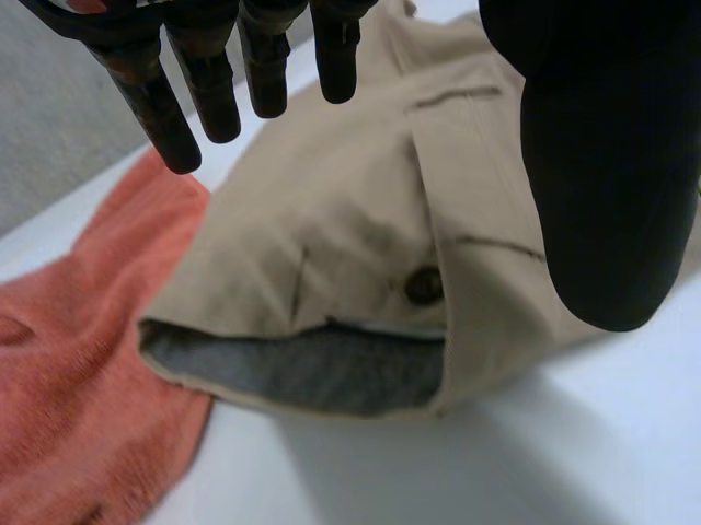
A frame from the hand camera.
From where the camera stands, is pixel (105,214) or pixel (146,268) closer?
pixel (146,268)
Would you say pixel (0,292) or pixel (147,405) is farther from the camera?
pixel (0,292)
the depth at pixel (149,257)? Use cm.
31.9
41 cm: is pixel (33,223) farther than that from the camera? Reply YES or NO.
YES
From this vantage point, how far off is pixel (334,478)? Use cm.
16.8
